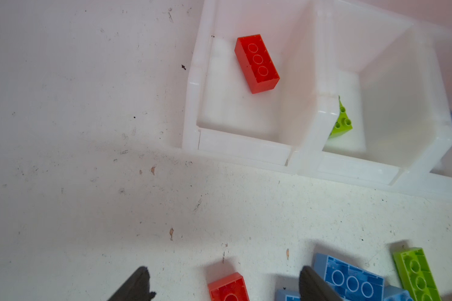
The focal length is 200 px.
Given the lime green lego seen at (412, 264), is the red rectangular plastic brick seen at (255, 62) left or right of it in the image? Left.
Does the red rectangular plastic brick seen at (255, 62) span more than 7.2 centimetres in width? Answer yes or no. No.
